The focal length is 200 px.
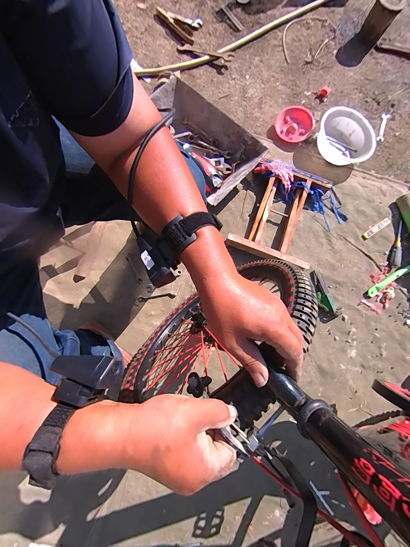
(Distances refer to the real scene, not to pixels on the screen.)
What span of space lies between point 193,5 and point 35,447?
177.9 centimetres

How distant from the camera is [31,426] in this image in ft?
0.60

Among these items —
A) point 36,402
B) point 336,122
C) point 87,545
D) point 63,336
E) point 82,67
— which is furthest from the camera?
point 336,122

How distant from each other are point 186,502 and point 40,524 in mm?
433

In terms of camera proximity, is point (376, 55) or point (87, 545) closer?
point (87, 545)

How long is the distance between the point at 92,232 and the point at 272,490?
1.06 m

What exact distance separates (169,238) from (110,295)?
597 millimetres

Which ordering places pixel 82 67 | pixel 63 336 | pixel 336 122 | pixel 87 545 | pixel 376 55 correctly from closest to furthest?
pixel 82 67
pixel 63 336
pixel 87 545
pixel 336 122
pixel 376 55

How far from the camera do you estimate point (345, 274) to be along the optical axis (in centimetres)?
78.0

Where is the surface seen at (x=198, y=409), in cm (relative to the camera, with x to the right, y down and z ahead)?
(-0.7, 13.7, 20.6)

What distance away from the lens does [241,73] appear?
3.263 ft

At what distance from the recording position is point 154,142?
0.24 m

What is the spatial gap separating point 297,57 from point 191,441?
1.55 meters

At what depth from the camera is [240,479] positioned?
0.67 metres

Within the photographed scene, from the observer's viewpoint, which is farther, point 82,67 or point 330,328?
point 330,328

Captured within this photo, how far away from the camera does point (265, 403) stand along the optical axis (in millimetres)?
254

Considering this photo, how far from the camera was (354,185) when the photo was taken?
861 millimetres

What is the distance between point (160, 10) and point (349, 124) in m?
1.08

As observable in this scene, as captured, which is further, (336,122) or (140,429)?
(336,122)

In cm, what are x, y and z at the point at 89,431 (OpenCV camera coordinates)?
(-10.5, 14.3, 18.5)

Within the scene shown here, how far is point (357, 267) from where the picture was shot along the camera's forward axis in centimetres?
78.4

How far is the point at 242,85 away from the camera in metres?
0.97

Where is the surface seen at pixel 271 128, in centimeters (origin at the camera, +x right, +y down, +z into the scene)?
(30.4, -66.3, 93.2)
